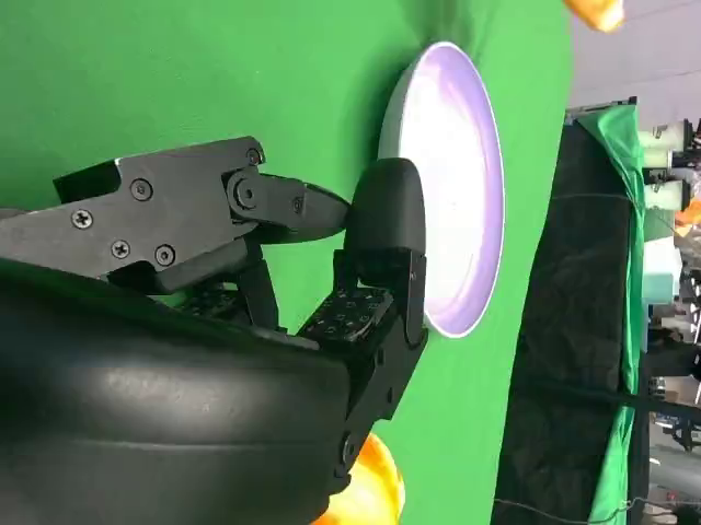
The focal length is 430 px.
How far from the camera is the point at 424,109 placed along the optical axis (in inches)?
12.45

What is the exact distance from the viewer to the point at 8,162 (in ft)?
0.400

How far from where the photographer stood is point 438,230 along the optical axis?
34.0cm

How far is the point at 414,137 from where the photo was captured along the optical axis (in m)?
0.304

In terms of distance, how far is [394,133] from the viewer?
10.00 inches

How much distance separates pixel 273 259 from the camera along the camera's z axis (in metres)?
0.203

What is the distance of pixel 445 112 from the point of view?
1.124 feet

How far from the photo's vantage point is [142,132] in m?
0.156

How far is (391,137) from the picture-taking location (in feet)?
0.844
